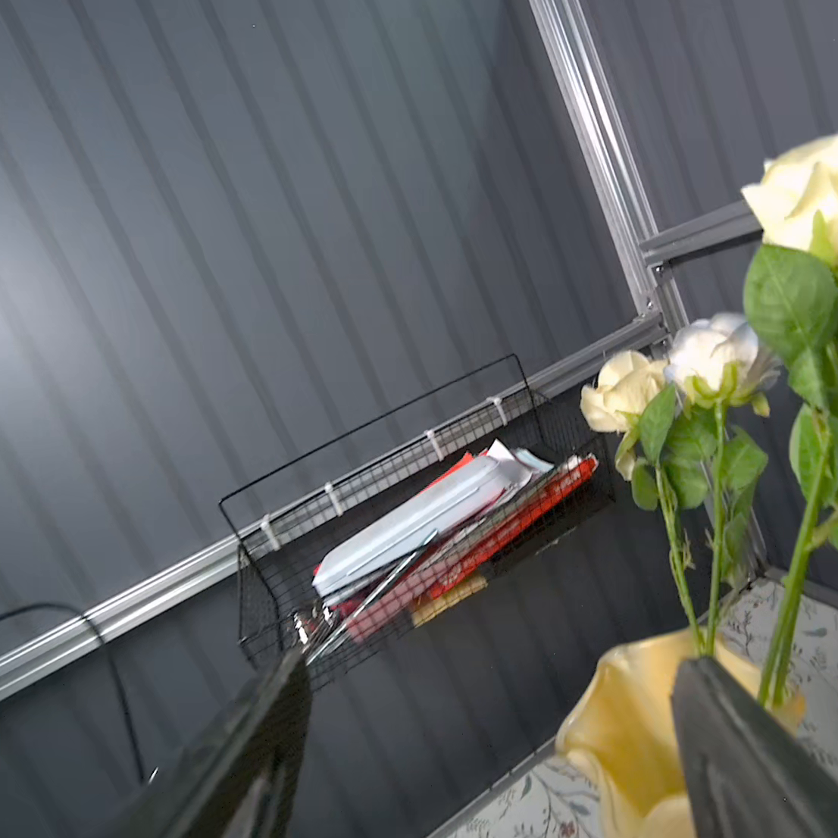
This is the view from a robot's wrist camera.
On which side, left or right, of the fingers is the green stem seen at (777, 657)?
right
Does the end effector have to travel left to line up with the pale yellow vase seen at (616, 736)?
no
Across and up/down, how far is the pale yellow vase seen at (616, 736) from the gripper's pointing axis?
8.0 cm right, 26.2 cm down
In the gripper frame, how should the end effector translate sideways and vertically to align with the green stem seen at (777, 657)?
16.1 cm right, 17.2 cm down
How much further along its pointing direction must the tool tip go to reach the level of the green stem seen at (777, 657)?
13.8 cm
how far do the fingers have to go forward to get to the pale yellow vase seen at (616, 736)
15.0 cm
